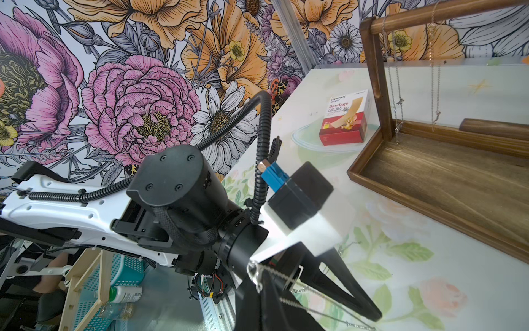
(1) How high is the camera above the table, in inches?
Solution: It's 16.3 inches up.
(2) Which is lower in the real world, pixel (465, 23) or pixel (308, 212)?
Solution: It's pixel (465, 23).
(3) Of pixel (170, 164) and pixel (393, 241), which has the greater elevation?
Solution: It's pixel (170, 164).
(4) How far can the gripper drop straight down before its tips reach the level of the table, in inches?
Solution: I'd estimate 12.9 inches.
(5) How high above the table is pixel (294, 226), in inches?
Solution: Its height is 12.2 inches.
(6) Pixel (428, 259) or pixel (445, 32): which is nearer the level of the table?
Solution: Pixel (428, 259) is lower.
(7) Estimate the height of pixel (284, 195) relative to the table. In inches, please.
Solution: It's 12.8 inches up.
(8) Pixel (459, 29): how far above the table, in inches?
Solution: Its height is 1.9 inches.
